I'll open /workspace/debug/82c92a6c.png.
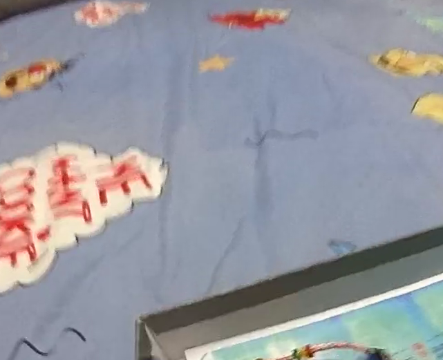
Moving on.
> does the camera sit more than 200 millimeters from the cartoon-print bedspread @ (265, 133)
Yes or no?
yes
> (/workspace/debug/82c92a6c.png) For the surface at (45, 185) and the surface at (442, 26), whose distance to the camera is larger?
surface at (442, 26)
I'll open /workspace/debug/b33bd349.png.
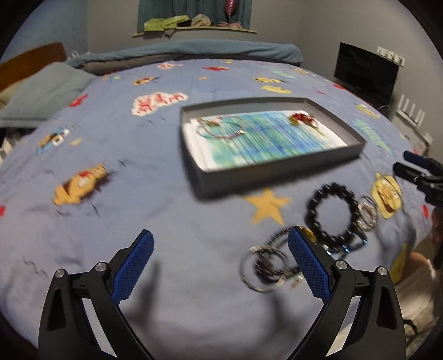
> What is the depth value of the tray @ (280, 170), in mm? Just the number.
187
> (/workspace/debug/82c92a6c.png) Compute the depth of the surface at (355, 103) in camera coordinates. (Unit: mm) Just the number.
381
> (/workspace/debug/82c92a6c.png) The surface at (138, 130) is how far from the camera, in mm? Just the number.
367
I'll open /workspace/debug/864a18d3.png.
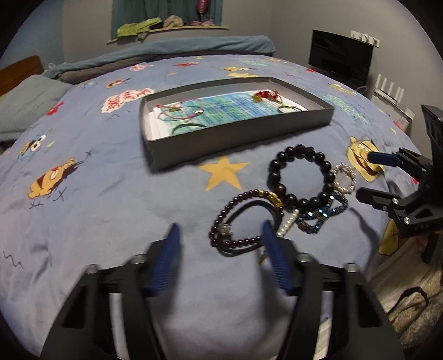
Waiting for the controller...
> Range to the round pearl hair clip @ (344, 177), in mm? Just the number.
178
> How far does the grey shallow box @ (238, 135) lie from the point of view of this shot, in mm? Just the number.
184
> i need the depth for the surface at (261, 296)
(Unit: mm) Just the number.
104
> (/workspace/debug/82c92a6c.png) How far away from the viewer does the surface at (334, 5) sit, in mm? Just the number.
723
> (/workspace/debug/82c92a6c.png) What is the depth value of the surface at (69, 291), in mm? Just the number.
221
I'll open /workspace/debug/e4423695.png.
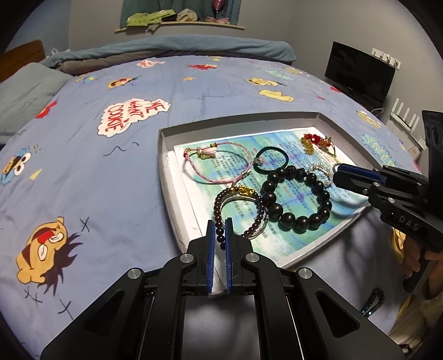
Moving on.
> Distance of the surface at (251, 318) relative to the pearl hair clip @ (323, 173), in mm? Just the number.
199
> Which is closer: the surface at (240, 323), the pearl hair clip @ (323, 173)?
surface at (240, 323)
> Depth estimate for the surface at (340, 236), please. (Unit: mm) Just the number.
144
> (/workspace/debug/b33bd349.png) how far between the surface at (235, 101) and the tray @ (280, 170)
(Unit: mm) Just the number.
191
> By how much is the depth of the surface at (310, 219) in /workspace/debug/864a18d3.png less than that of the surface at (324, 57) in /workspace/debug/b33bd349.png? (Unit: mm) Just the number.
1192
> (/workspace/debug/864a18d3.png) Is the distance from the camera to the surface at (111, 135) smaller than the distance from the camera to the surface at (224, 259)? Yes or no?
no
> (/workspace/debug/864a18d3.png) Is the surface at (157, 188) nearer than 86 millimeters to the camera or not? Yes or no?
no
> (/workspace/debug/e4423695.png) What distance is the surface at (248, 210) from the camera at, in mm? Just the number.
162
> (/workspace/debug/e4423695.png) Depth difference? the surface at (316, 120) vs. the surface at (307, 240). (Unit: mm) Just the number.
141
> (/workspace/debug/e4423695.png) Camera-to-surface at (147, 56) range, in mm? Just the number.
735
